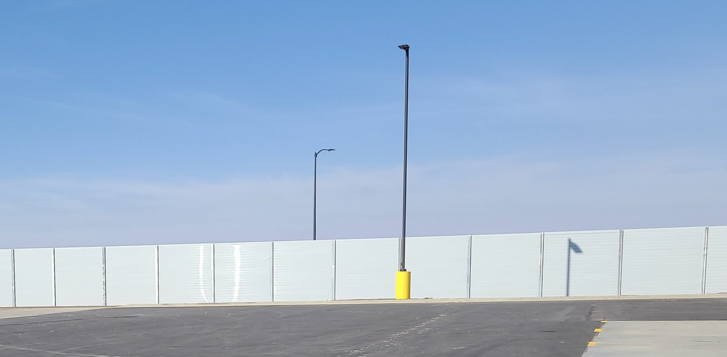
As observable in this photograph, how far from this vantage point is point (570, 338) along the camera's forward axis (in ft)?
40.7

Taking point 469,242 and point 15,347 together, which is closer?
point 15,347

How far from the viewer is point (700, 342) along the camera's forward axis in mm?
11260

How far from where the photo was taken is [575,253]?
30657 mm

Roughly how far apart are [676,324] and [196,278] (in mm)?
29417

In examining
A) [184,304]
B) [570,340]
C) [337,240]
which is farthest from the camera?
[337,240]

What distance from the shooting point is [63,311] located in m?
26.0

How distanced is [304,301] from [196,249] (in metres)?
10.9

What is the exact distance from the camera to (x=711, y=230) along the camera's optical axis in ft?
94.0

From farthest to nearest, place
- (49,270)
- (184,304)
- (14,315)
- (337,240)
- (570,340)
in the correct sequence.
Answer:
(49,270) > (337,240) > (184,304) > (14,315) > (570,340)

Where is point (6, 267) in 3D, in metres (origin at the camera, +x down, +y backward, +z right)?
(5.57, -42.92, -22.24)

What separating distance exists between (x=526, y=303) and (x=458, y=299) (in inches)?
233

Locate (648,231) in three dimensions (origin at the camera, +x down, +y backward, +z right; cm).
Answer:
(223, -2955, 1205)

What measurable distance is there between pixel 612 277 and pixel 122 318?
66.4 feet

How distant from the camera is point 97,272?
40.7 metres

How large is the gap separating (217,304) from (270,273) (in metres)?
8.89

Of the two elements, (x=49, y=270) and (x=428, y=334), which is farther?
(x=49, y=270)

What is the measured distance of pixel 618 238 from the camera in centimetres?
3005

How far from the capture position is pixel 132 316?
850 inches

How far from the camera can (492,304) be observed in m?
21.8

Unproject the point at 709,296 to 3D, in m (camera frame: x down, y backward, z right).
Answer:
(3.61, -21.26, 10.53)

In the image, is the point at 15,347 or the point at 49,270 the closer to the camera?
the point at 15,347

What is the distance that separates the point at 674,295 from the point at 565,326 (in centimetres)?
1058
